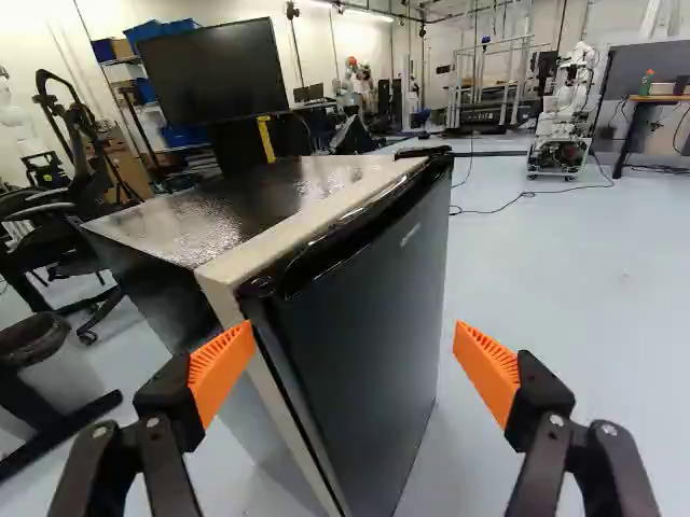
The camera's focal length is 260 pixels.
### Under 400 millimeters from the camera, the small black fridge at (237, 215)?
Yes

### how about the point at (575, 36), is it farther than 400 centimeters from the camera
Yes

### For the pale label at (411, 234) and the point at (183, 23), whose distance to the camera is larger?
The point at (183, 23)

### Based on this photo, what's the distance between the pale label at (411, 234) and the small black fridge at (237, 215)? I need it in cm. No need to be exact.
22 centimeters

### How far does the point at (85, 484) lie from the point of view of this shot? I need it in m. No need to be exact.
0.08 meters

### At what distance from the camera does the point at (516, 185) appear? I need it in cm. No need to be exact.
272 centimeters

